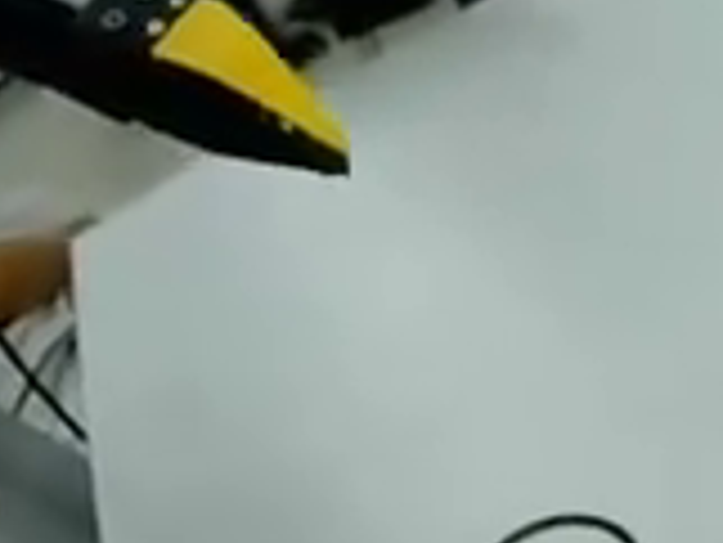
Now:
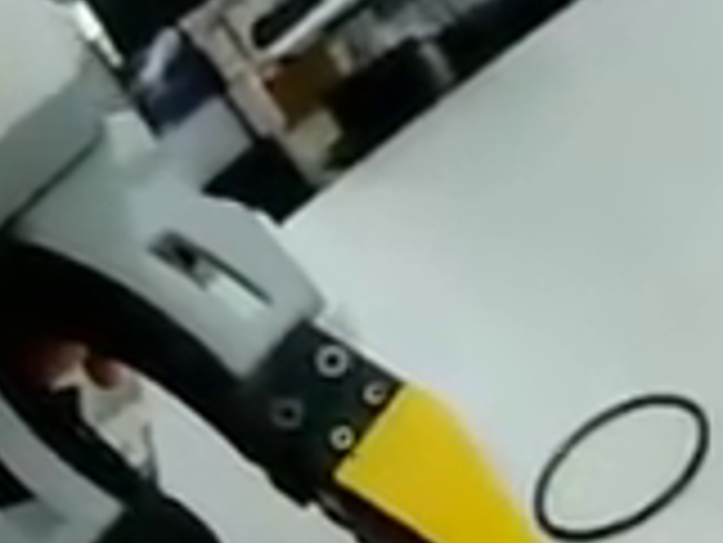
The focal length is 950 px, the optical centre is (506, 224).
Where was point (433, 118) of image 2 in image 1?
[409, 49]
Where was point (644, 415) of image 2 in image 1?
[582, 535]
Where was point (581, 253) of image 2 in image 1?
[543, 299]
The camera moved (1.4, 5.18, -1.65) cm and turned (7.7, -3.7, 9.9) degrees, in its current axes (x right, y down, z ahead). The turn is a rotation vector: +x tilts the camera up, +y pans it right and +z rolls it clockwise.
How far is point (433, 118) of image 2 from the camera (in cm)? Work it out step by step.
Same point in image 1: (409, 49)
Lens distortion: small
With the camera's turn undone = (409, 49) rotated by (-7.7, 3.7, -9.9) degrees = (454, 192)
Parallax in y = 192 - 118 = 74 px
Pixels from centre = 192 - 224 = -32 px
Depth = (focal length * move down - pixels from centre * move ahead) / parallax = (950 * 5.18 - (-32) * (-1.65)) / 74 = (4921 - 52.8) / 74 = 4868.2 / 74 = 65.8 cm
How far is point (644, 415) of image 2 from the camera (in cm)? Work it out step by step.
Same point in image 1: (582, 535)
Lens distortion: too large to triangulate
Depth by eye ~ 22.0 cm
